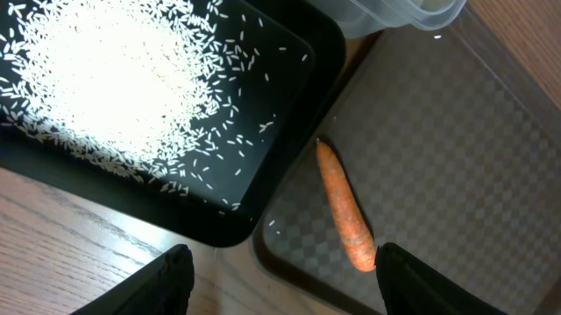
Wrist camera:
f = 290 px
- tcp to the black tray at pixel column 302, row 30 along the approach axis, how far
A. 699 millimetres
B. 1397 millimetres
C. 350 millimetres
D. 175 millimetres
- D.
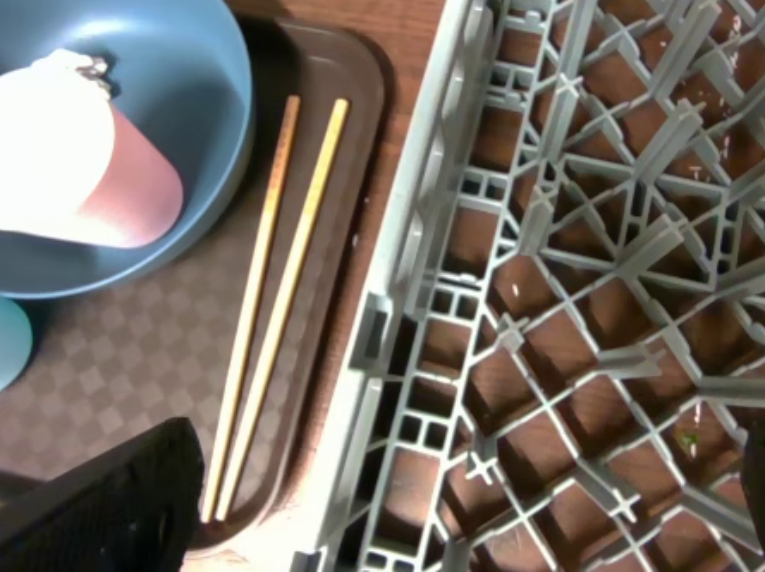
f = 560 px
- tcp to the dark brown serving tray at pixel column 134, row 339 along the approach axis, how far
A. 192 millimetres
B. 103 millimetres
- A.
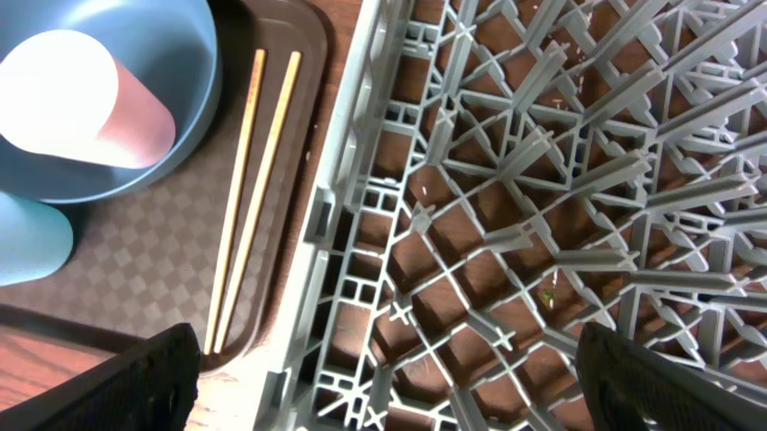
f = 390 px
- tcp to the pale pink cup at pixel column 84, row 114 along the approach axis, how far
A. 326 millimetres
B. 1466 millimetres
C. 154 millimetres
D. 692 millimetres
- C.
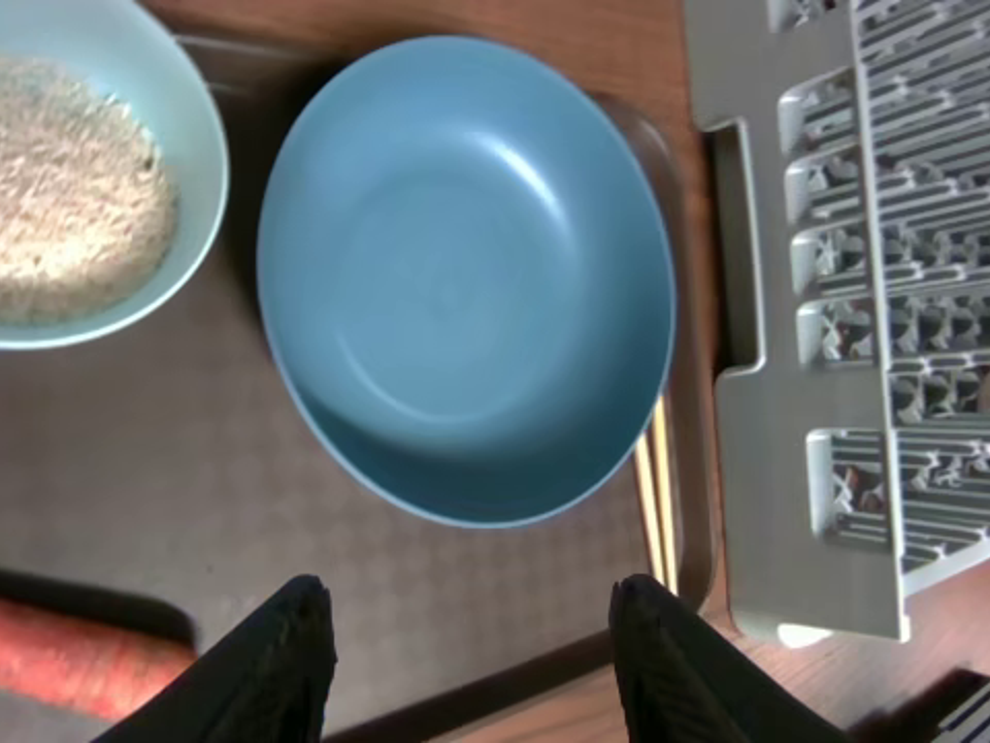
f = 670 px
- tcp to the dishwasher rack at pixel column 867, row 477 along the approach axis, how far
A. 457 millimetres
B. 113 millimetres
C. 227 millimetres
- C.
